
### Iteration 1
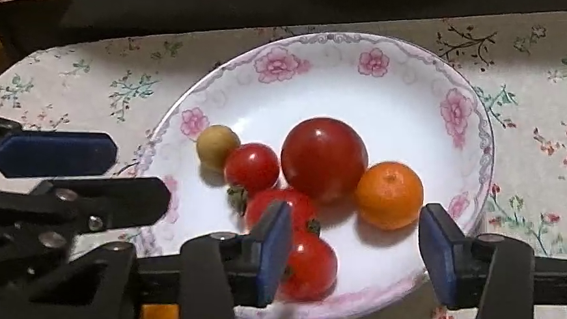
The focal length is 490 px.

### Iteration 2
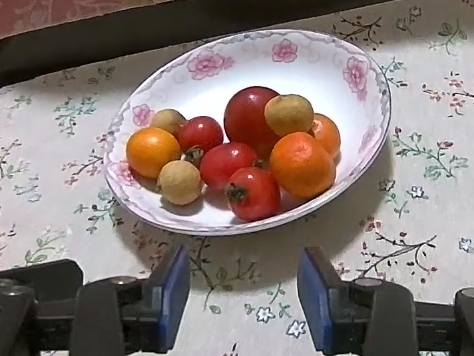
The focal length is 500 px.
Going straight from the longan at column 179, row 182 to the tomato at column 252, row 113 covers 2.3 inches.
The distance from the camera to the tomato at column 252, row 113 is 11.6 inches.
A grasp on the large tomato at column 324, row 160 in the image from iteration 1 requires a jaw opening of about 1.6 inches.
